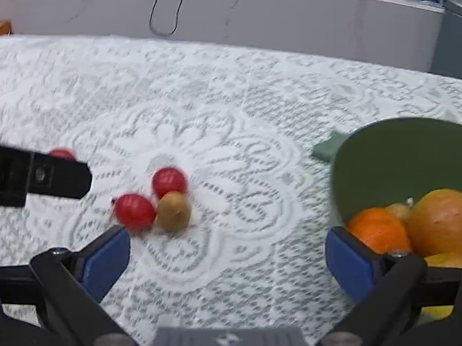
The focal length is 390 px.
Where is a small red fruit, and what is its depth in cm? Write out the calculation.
Location: (167, 180)
Edge pixels: (152, 185), (186, 178)
Span in the image = √((186 − 152)² + (185 − 178)²) = 35 px
Real span ≈ 2.8 cm
Distance = focal length × real span ÷ span in the image = 390 × 2.8 ÷ 35 = 31.2 cm
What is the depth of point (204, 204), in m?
0.31
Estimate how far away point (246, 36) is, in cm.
162.0
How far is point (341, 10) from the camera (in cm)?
149.1
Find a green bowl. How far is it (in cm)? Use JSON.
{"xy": [396, 159], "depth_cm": 28.5}
